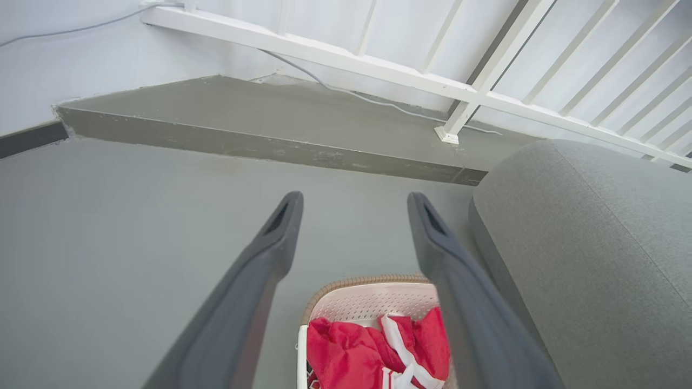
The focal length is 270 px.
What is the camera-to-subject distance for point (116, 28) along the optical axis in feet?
1.596

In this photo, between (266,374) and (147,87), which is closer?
(266,374)

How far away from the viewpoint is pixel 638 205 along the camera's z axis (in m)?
0.408

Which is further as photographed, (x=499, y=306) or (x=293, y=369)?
(x=293, y=369)

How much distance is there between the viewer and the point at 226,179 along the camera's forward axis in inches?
23.63

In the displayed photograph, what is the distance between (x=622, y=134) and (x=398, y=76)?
1012mm

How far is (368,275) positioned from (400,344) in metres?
0.149

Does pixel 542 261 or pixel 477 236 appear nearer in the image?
pixel 542 261

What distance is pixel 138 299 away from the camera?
399mm

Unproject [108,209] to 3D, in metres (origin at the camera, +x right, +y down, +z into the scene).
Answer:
(-0.436, 0.043, 0.472)

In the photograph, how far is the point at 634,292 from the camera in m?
0.349

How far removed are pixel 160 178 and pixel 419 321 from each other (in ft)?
1.934

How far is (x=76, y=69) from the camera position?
47.7 cm

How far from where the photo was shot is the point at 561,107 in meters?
0.990

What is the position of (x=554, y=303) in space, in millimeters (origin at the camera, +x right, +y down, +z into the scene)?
(361, 202, 440)

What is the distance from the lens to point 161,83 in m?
0.635

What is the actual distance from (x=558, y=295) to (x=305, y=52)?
70.2 cm

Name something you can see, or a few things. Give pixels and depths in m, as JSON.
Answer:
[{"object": "laundry basket", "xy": [373, 296], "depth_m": 0.422}, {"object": "white railing", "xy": [465, 98], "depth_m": 0.773}]
